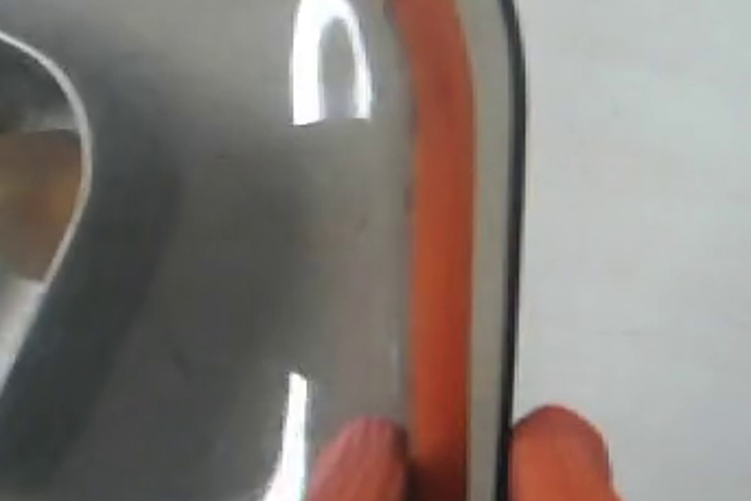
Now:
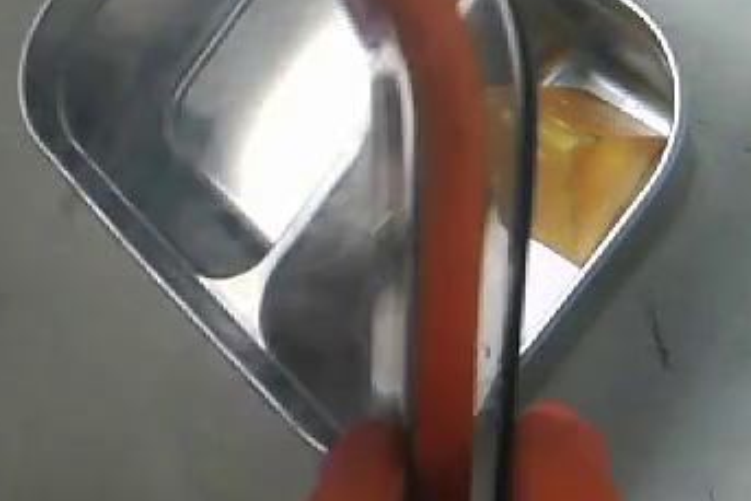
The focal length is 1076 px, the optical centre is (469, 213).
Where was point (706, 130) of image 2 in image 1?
[177, 147]
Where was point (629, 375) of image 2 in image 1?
[152, 395]
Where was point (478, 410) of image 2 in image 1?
moved
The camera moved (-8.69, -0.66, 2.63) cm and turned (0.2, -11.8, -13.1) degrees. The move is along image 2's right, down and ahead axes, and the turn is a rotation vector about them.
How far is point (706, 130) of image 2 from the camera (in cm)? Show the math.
In image 1: (177, 147)
Lens distortion: small
With the camera's turn undone = (177, 147) rotated by (-0.2, 11.8, 13.1) degrees = (425, 115)
Shift in x = 425 - 706 = -281 px
Pixels from centre = 425 - 469 = -44 px
Depth = (focal length · move right - pixels from centre · move ahead) / shift = (1076 · (-8.69) - (-44) · 2.63) / (-281) = (-9350.44 - (-115.72)) / (-281) = -9234.72 / (-281) = 32.9 cm
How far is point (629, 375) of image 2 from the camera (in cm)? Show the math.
In image 1: (152, 395)
Lens distortion: small
With the camera's turn undone = (152, 395) rotated by (-0.2, 11.8, 13.1) degrees = (349, 342)
Shift in x = 349 - 629 = -280 px
Pixels from centre = 349 - 469 = -120 px
Depth = (focal length · move right - pixels from centre · move ahead) / shift = (1076 · (-8.69) - (-120) · 2.63) / (-280) = (-9350.44 - (-315.6)) / (-280) = -9034.84 / (-280) = 32.3 cm
